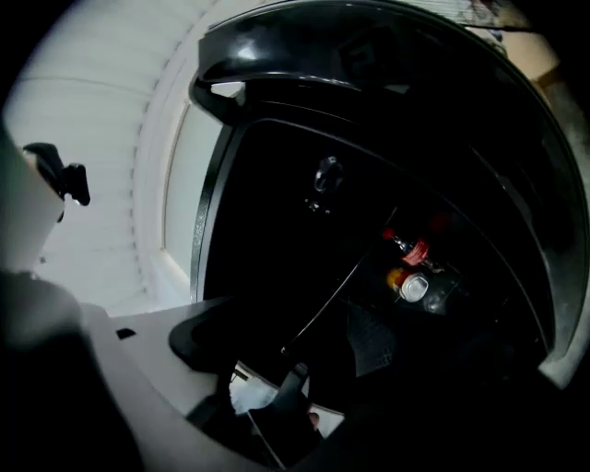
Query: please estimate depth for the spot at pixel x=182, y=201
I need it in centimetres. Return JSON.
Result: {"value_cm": 108.4}
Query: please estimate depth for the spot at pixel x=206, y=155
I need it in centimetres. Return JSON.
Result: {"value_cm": 87.1}
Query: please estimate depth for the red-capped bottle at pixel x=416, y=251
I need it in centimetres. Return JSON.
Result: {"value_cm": 20.2}
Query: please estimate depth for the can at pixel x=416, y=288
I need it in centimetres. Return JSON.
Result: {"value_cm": 21.4}
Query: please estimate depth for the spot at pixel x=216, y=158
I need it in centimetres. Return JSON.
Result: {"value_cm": 10.8}
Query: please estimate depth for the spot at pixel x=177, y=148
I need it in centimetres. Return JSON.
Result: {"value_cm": 99.5}
